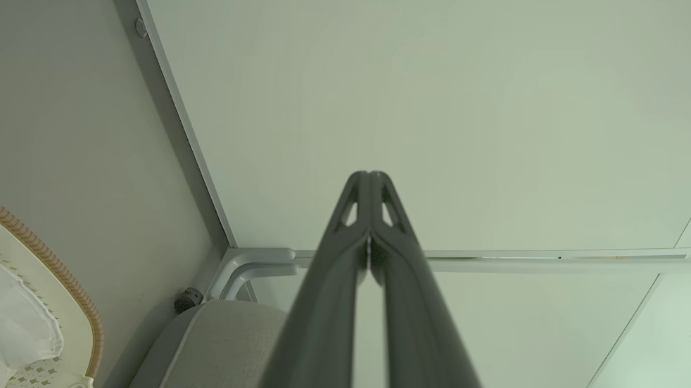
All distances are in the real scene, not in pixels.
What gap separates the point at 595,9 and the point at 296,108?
0.543 m

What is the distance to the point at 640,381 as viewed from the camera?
118.0 cm

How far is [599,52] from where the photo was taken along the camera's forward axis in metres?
0.536

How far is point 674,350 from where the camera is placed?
1044mm

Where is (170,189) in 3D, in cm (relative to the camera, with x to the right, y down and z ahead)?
(-39.9, -1.2, 79.9)

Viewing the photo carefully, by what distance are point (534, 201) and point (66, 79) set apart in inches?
36.19

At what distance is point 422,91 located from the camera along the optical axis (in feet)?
2.060

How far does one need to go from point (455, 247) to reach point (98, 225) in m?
0.768

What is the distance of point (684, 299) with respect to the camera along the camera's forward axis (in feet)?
2.913

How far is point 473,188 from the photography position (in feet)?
2.487

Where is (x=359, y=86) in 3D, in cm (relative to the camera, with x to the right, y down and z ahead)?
(2.7, -20.5, 63.8)

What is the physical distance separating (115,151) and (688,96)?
105.0 centimetres

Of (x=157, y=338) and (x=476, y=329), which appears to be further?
(x=476, y=329)

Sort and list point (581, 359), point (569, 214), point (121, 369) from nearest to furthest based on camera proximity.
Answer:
point (121, 369), point (569, 214), point (581, 359)

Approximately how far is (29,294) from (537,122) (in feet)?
2.630

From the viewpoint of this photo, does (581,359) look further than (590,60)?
Yes

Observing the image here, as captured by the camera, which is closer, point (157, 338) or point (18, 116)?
point (18, 116)

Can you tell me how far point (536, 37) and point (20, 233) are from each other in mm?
733

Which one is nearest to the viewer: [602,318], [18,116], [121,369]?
[18,116]

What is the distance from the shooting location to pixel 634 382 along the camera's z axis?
1.185 meters

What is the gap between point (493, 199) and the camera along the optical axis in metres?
0.772

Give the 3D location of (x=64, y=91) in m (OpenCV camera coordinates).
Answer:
(-0.440, -0.160, 0.526)

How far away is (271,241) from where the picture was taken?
37.05 inches
